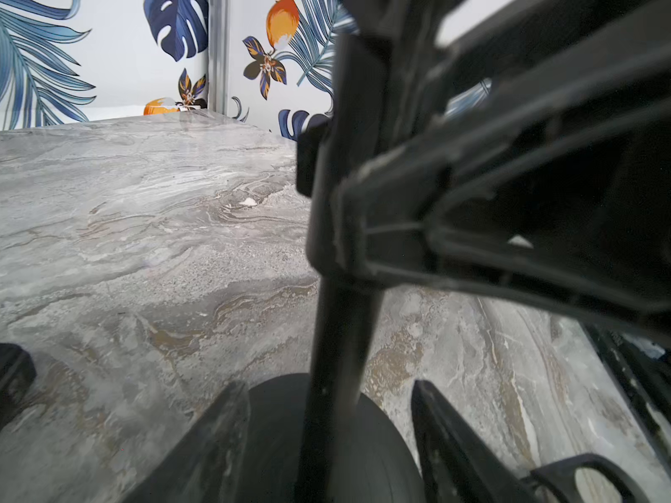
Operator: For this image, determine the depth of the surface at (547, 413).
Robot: I'd say 21.6 cm.
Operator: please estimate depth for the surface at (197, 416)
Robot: 15.4 cm from the camera.
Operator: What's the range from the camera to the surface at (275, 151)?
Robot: I'd estimate 50.9 cm.
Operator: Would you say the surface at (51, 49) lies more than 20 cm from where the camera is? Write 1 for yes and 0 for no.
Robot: 1
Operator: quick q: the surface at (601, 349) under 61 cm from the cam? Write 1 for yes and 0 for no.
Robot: 1
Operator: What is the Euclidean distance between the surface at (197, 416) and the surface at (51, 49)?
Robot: Roughly 51.3 cm in a straight line.
